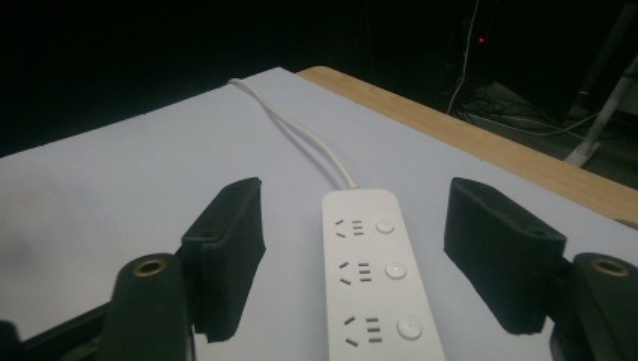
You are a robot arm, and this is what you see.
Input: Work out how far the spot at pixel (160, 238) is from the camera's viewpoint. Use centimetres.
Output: It's 30.1 centimetres away.
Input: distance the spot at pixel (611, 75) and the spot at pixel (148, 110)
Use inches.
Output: Somewhere around 79.1 inches.
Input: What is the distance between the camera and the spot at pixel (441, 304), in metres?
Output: 0.246 metres or so.
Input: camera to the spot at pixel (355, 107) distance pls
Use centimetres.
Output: The camera is 48.3 centimetres from the spot at pixel (355, 107).
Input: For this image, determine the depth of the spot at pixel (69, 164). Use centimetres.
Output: Close to 39.0 centimetres.
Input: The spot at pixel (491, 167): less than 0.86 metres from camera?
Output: Yes
